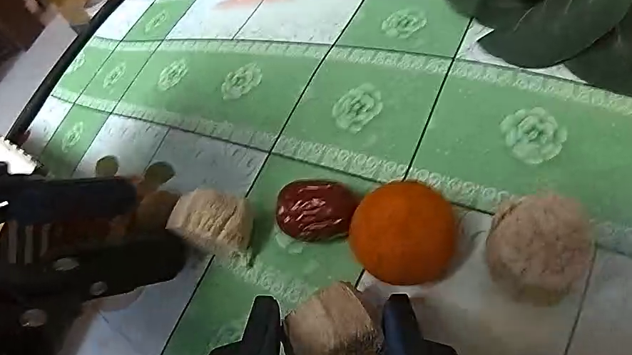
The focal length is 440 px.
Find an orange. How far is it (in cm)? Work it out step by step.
Pixel: (400, 234)
Endpoints: (349, 233), (455, 233)
Span in the image = 455 - 349 = 106 px
True span ≈ 3.0 cm
Distance = focal length * true span / span in the image = 440 * 3.0 / 106 = 12.5 cm
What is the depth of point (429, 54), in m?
0.17
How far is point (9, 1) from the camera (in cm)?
262.3
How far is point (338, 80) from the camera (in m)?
0.18
